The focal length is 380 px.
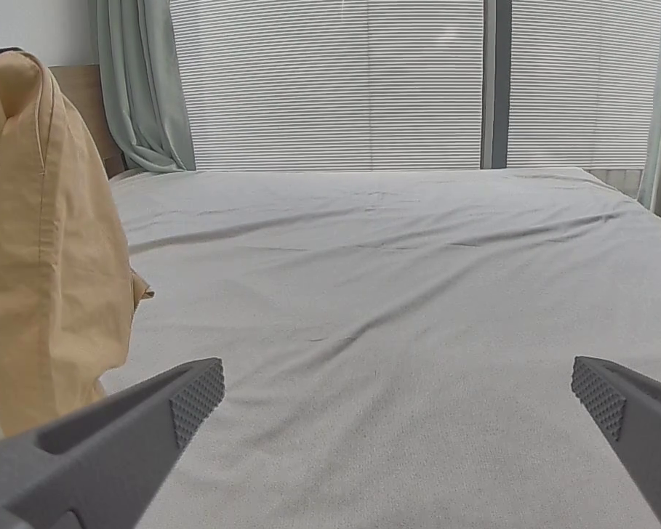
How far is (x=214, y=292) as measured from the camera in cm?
72.5

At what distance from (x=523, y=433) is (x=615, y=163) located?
1456 millimetres

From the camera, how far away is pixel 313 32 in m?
1.349

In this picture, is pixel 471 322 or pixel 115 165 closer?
pixel 471 322

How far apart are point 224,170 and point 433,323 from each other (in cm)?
135.7

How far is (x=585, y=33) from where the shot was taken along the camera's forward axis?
1065 mm

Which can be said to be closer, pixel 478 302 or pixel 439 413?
pixel 439 413

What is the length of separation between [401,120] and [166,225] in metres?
0.999

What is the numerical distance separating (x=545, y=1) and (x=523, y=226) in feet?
3.184

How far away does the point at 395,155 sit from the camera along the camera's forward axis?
1.533m

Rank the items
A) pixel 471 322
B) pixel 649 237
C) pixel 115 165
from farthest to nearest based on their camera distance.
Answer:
pixel 115 165 → pixel 649 237 → pixel 471 322

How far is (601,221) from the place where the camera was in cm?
84.2

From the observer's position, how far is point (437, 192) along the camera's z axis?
1.152 metres

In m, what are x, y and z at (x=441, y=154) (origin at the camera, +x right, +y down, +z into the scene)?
(0.466, -0.459, 1.501)

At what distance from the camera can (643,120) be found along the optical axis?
1163 mm

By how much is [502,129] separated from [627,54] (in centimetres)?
64.8

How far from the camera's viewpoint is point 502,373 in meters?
0.471

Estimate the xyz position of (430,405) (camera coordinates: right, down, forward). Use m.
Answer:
(0.116, 0.175, 0.450)

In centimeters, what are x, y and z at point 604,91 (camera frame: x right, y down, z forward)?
(110.4, -66.0, 115.1)

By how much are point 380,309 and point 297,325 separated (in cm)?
13.8

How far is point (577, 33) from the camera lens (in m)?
1.072

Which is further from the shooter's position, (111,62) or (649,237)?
(111,62)

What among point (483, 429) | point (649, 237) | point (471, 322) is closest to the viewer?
point (483, 429)
